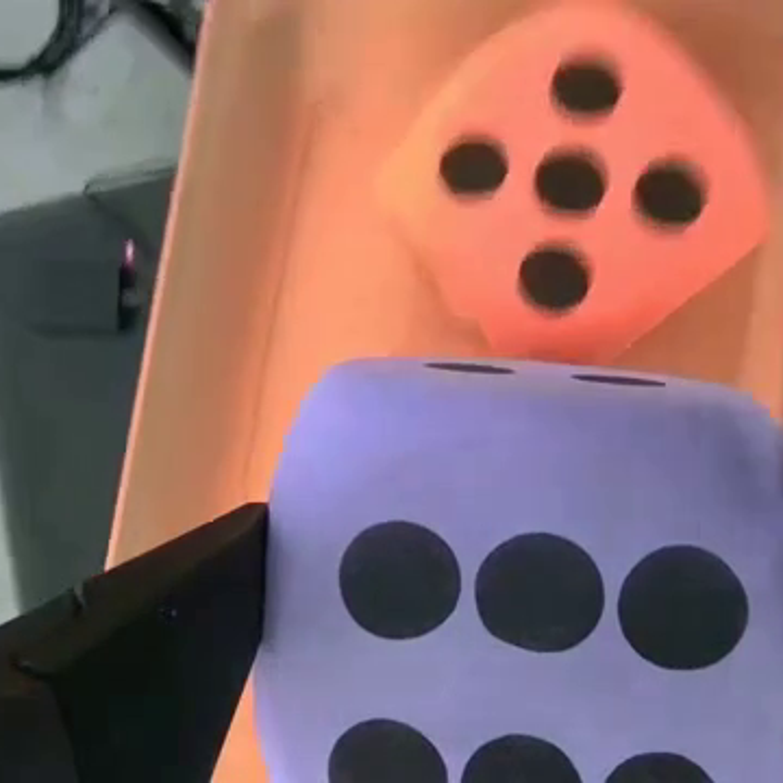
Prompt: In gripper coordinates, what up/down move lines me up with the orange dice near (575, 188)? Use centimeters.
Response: You'd move 4.6 cm up.

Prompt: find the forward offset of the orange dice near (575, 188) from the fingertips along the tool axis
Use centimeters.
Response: It's 7.2 cm.

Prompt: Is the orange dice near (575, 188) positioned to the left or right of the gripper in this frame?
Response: I'm going with right.

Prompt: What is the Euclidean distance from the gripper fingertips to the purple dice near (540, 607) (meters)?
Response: Around 0.025 m, I'd say.

